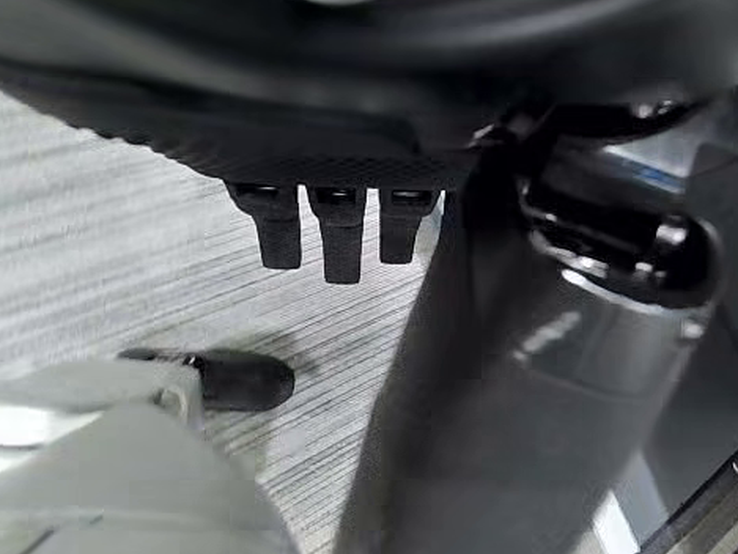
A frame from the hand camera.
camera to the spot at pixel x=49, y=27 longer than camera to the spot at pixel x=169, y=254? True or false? False
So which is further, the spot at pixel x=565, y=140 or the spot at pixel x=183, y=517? The spot at pixel x=183, y=517 is farther.
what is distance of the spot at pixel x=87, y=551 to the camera Estimated at 13.7 centimetres.
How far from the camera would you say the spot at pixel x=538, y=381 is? Roughly 5.9 centimetres.
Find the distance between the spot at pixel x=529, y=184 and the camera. Looks like 6.0 centimetres.
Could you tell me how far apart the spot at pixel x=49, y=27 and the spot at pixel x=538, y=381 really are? It comes to 6.6 centimetres.
